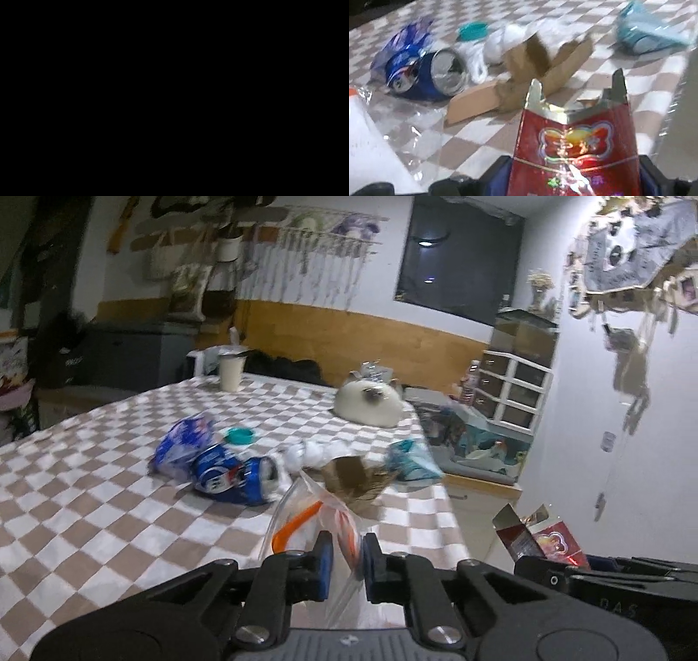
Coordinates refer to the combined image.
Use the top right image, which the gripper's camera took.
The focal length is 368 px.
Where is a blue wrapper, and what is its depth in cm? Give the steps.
Location: (642, 26)
Edges: (635, 55), (661, 19)
Apparent size = √((661 − 635)² + (55 − 19)²) = 44 px
Actual size ≈ 5.5 cm
Distance from the camera = focal length × actual size / apparent size = 368 × 5.5 / 44 = 46.0 cm
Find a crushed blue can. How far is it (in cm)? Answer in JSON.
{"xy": [423, 78], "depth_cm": 38.0}
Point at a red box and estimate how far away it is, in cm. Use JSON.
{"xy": [574, 174], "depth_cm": 12.2}
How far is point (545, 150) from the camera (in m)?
0.13
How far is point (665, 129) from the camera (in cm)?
31.8
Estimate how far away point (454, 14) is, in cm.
74.8
